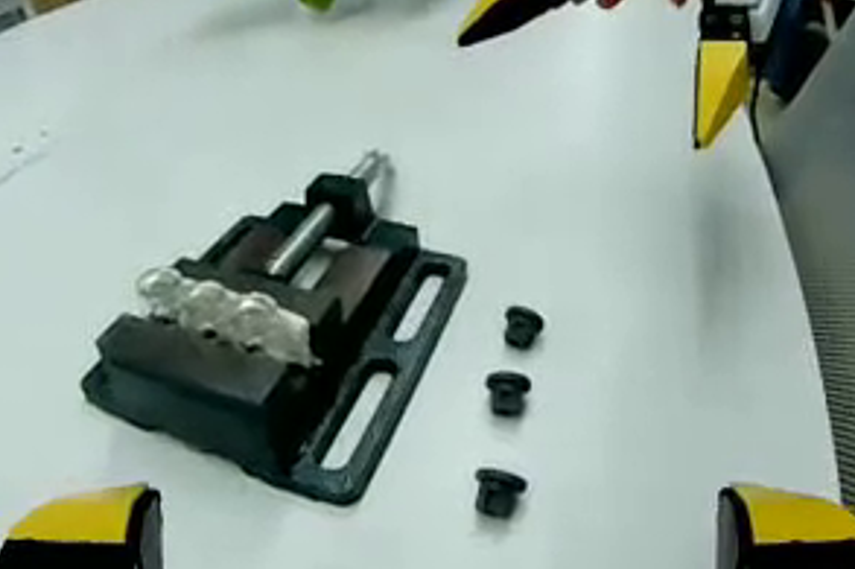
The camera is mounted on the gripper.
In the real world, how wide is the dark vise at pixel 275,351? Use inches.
4.5

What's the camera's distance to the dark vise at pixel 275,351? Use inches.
8.7

